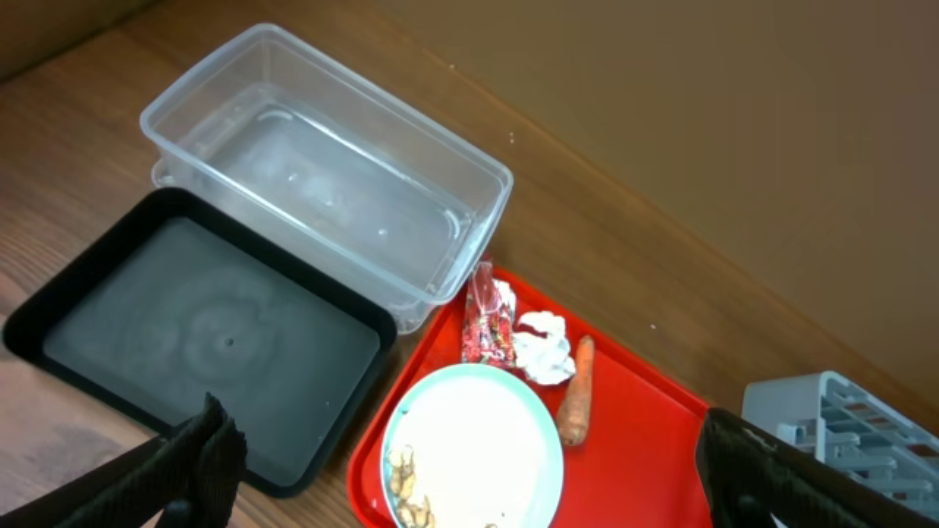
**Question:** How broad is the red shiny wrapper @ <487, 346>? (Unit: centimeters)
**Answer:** 5.3

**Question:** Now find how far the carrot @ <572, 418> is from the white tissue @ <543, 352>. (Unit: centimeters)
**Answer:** 7.3

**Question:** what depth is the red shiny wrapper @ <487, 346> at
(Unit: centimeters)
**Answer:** 50.8

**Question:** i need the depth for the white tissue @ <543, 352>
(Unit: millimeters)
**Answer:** 514

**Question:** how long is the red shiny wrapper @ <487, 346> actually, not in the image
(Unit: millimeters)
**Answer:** 113

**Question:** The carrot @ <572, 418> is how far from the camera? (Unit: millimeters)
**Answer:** 489

